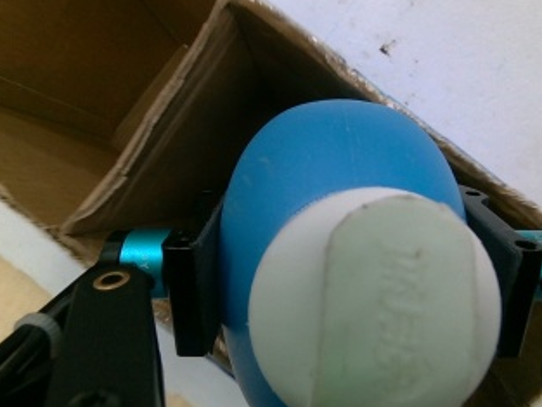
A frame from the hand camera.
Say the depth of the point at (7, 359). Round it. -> 7cm.
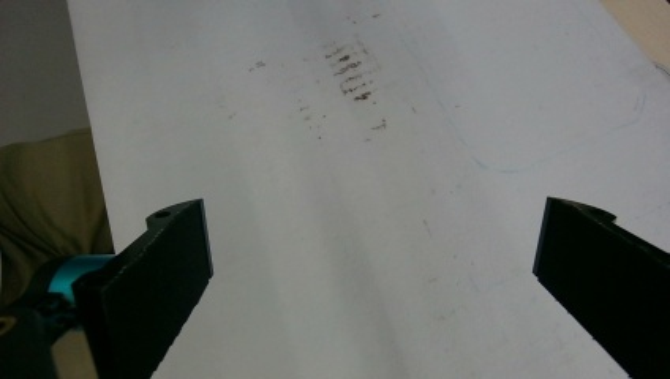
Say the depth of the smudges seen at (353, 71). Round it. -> 32cm.
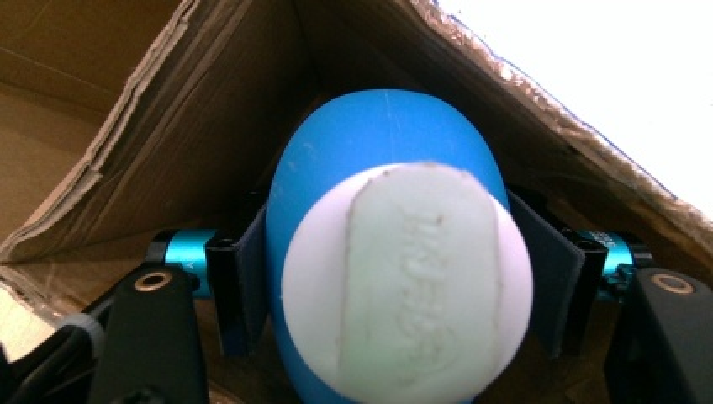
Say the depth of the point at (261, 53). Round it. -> 11cm.
